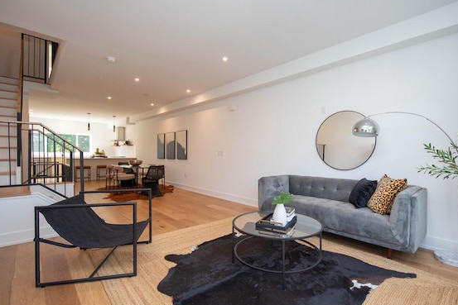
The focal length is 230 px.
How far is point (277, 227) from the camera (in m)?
2.186
